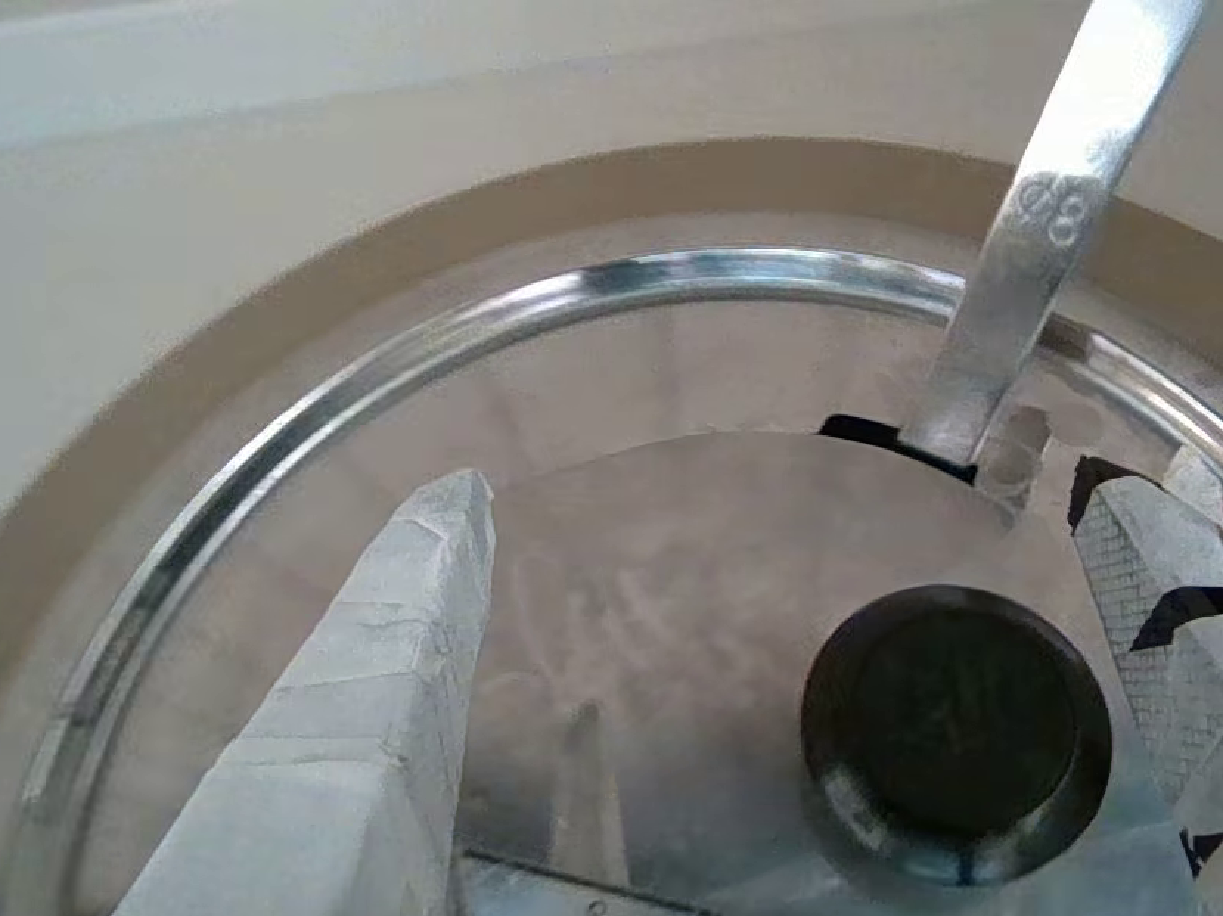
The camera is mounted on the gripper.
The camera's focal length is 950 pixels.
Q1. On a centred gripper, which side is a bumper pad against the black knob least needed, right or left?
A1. left

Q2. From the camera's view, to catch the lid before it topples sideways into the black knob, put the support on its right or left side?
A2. right

